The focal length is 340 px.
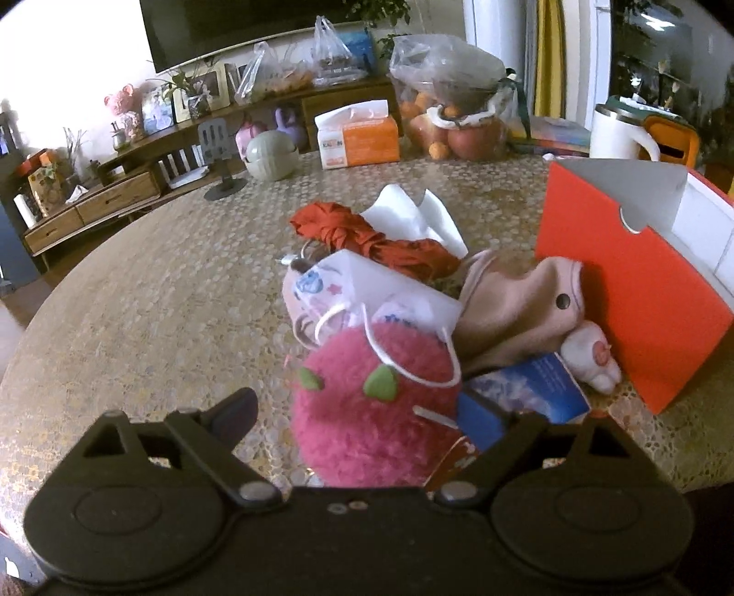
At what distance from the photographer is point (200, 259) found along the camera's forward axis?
0.400 metres

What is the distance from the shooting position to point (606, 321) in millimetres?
226

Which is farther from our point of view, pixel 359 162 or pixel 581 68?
pixel 581 68

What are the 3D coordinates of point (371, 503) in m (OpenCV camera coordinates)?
(0.002, 0.036, 0.057)

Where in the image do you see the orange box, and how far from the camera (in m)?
(633, 298), 0.190 m

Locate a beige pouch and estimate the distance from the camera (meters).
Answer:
(514,312), 0.207 meters

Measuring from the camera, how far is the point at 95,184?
147.3cm

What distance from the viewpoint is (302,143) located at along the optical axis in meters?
1.548

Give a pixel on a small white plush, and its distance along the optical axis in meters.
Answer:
[592,358], 0.200 meters

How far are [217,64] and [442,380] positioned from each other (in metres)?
2.047

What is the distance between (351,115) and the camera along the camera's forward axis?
20.14 inches

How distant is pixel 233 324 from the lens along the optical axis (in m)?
0.306

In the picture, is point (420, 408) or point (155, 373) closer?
point (420, 408)

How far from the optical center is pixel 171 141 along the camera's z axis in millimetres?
1483

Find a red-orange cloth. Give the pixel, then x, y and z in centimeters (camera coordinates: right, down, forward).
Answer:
(367, 239), at (0.7, -6.8, 31.2)

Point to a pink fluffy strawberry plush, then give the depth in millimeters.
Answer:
(376, 408), 144 millimeters

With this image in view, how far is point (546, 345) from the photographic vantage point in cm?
21.0

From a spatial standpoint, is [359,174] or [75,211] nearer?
[359,174]

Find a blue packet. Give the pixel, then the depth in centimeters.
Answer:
(528, 390), 19.0 centimeters

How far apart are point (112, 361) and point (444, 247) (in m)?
0.360

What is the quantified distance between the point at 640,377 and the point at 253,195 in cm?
56.1

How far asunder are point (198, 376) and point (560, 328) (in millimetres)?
288

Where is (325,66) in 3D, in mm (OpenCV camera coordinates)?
(-175, -1228, 1370)
